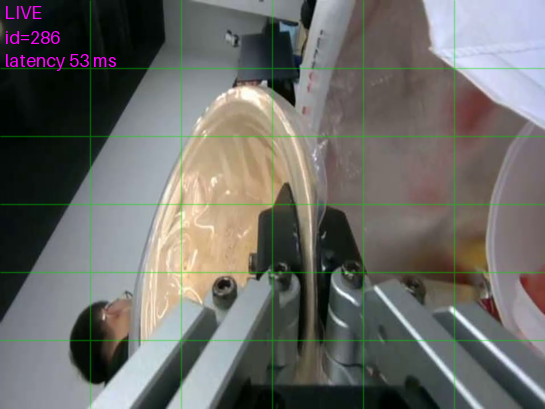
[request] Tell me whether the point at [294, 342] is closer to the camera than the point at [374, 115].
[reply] Yep.
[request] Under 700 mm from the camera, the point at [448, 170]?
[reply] Yep.
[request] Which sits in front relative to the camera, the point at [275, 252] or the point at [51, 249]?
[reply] From the camera's viewpoint, the closer of the point at [275, 252] and the point at [51, 249] is the point at [275, 252].
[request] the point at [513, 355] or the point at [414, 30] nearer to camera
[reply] Of the point at [513, 355] and the point at [414, 30], the one in front from the camera's view is the point at [513, 355].
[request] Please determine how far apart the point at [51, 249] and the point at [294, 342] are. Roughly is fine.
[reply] The distance separating the point at [51, 249] and the point at [294, 342] is roughly 3469 mm.
